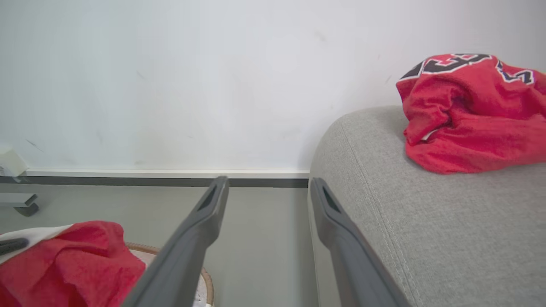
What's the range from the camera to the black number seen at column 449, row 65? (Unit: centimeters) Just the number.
21.7
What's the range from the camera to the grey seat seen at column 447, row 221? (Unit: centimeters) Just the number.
17.7
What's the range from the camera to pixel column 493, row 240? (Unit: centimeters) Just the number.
15.3
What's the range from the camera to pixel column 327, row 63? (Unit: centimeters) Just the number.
45.7
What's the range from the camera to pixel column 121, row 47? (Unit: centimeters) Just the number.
45.2
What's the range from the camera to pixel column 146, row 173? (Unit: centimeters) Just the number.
68.5
